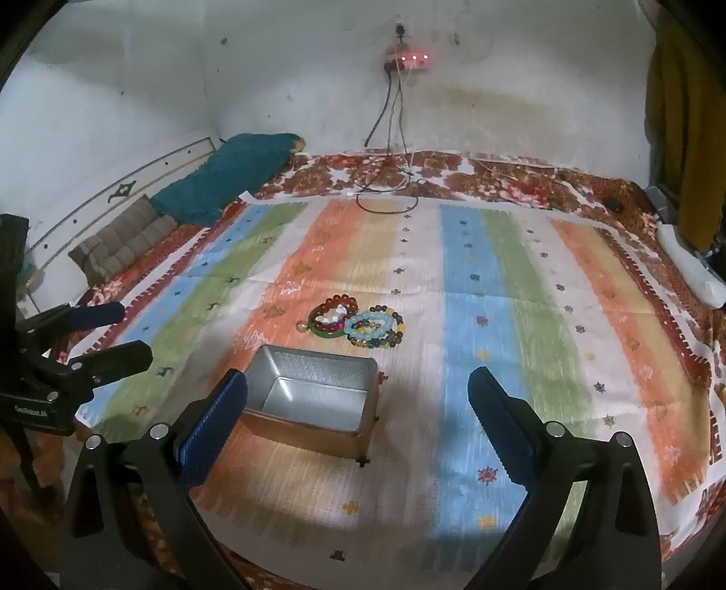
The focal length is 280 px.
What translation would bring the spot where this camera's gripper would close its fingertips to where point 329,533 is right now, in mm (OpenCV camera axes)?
(-32, 186, 63)

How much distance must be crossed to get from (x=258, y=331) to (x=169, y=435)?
370mm

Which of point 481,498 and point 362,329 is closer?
point 481,498

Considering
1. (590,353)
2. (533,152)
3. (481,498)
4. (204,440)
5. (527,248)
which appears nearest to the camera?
(204,440)

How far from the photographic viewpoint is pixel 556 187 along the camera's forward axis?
76.3cm

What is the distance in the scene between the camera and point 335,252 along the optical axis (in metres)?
0.585

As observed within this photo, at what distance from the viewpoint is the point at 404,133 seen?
96.5 cm

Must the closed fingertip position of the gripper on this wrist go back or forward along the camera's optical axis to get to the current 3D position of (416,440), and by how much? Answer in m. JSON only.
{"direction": "forward", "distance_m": 0.145}

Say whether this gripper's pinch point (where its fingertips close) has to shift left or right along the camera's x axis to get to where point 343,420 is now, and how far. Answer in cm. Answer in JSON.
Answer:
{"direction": "left", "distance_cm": 2.2}

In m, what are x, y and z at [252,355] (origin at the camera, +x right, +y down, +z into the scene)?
(-0.160, 0.084, 0.379)

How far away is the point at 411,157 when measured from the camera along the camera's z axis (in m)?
0.965

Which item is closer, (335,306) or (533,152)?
(335,306)

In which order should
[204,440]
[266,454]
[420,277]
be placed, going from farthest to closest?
[420,277]
[266,454]
[204,440]

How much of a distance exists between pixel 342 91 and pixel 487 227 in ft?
2.648

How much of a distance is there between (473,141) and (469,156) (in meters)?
0.076

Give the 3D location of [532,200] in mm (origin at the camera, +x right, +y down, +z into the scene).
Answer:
(563, -319, 756)

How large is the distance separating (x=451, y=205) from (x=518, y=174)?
0.375 meters

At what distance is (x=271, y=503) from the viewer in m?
0.217

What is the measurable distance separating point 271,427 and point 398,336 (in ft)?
0.717

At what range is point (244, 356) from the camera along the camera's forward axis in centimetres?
37.6

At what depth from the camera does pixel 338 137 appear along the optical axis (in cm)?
104.2

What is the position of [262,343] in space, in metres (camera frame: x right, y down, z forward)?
(-0.149, 0.069, 0.397)

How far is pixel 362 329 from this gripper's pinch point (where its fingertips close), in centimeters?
28.6

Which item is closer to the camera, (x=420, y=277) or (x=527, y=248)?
(x=420, y=277)

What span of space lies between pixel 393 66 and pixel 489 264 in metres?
0.827

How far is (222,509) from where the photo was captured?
0.665ft

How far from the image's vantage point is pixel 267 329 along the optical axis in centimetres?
42.1
